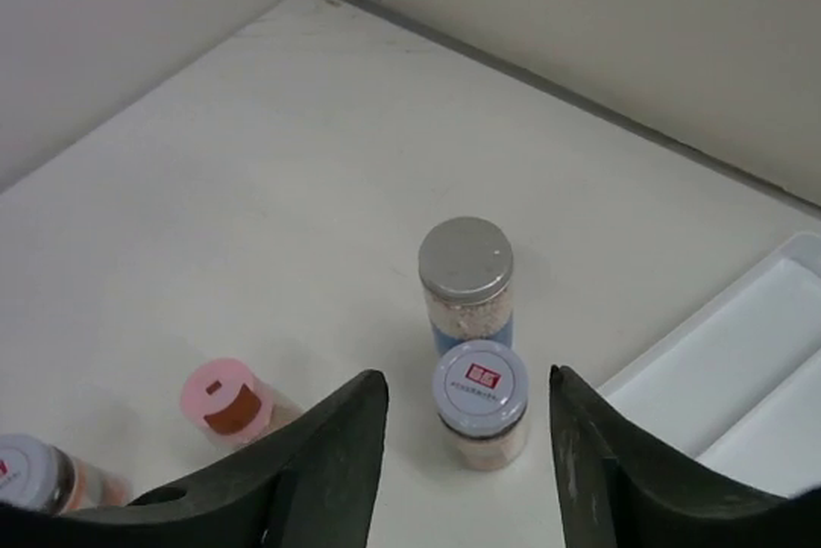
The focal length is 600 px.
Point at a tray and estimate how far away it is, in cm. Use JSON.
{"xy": [808, 378], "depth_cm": 46.4}
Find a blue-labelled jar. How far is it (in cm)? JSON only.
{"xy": [463, 254], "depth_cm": 36.1}
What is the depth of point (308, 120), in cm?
63.7
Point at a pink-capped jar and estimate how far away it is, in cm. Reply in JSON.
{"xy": [228, 401], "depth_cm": 36.1}
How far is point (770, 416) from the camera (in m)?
0.450
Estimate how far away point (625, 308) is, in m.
0.505
